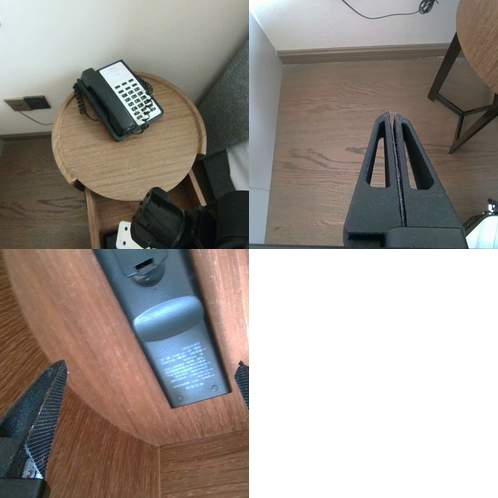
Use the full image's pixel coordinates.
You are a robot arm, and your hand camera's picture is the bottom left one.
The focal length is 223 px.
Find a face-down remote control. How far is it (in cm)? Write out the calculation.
Position in the image: (175, 335)
Opposite edges: (134, 334), (201, 300)
Size in the image = √((201 − 134)² + (334 − 300)²) = 75 px
Physical size ≈ 4.7 cm
Depth = focal length × physical size / size in the image = 223 × 4.7 / 75 = 14.0 cm
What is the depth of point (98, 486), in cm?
17.4
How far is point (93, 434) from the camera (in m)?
0.20
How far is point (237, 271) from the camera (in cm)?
14.2
